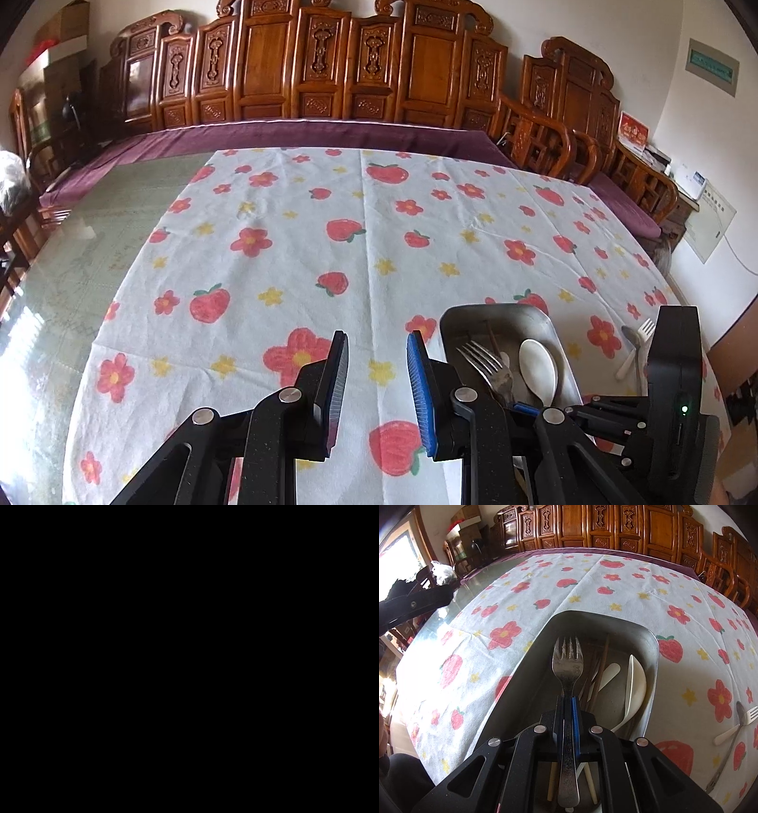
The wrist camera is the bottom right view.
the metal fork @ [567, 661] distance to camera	145 millimetres
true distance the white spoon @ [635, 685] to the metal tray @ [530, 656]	103 millimetres
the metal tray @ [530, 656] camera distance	143 millimetres
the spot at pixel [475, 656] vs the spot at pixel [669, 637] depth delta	31 millimetres
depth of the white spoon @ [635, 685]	119 millimetres
